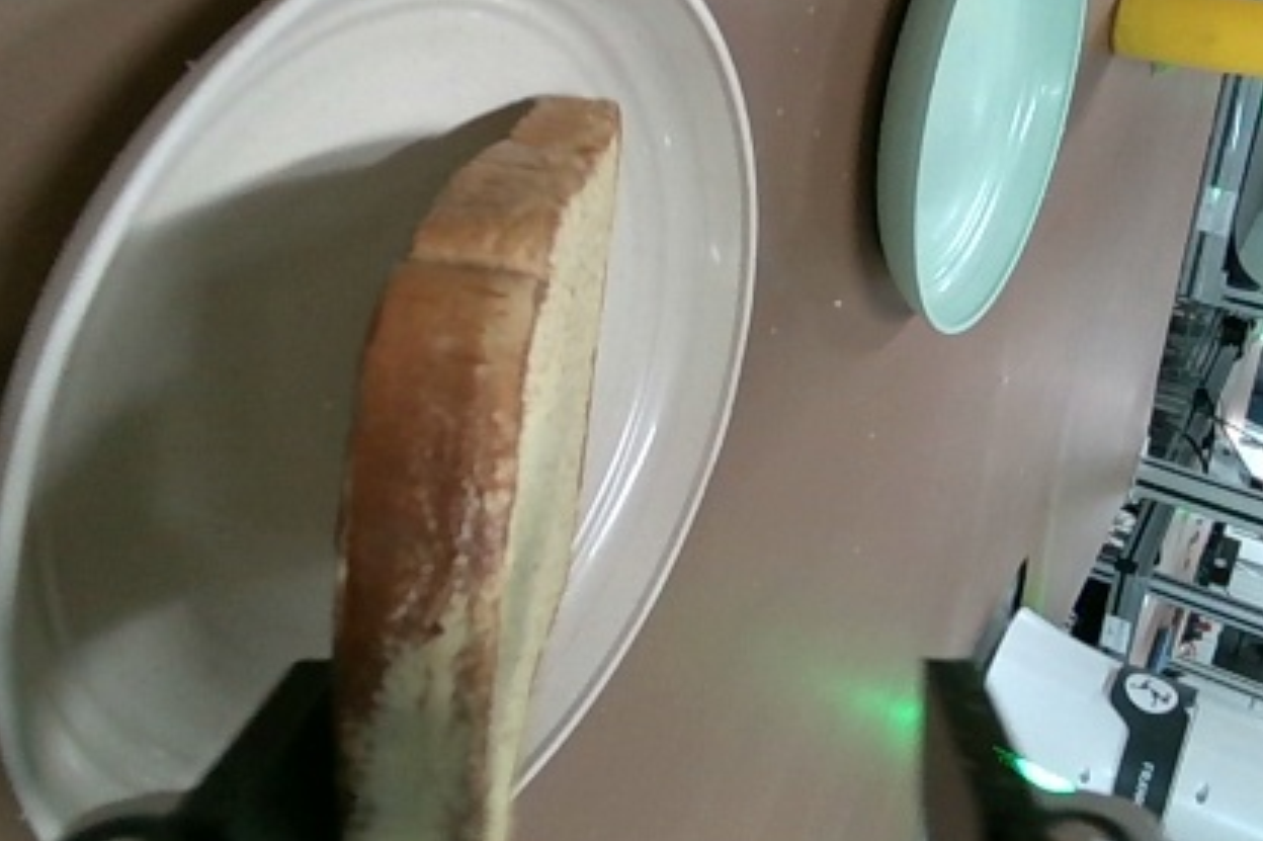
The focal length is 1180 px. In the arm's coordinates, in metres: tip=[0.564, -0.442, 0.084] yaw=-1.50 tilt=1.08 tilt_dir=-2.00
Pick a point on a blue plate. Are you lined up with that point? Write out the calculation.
Blue plate: pixel (991, 37)
Where the gripper would land if it went straight down: (230, 495)
Offset right in the image ≈ 0.405 m
Offset up in the image ≈ -0.044 m, after correcting for the viewing angle (in raw pixels, the point is above the landing spot)
Image right, in the arm's axes = (cos(yaw), sin(yaw)) = (cos(-1.50), sin(-1.50)) = (0.071, -0.997)
Image up, in the arm's axes = (-sin(yaw), cos(yaw)) = (0.997, 0.071)
Move = offset right × image right + offset up × image up = 0.405 × (0.071, -0.997) + (-0.044) × (0.997, 0.071) = (-0.015, -0.407) m
Goal = tip + move = (0.564, -0.442) + (-0.015, -0.407) = (0.549, -0.849) m
Length of the move = √((-0.015)² + (-0.407)²) = 0.407 m
Lined up (within 0.02 m)? 0.407 ≥ 0.02, so no
